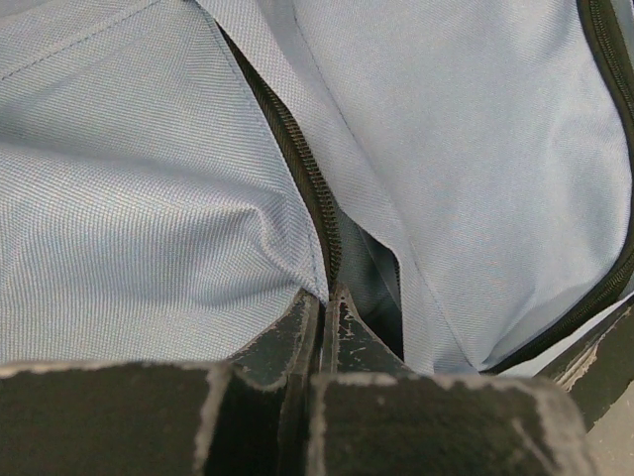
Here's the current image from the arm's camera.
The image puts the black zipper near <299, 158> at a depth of 174 mm.
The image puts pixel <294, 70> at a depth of 177 mm.
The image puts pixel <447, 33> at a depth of 221 mm.
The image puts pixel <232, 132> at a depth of 180 mm.
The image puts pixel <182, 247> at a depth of 172 mm.
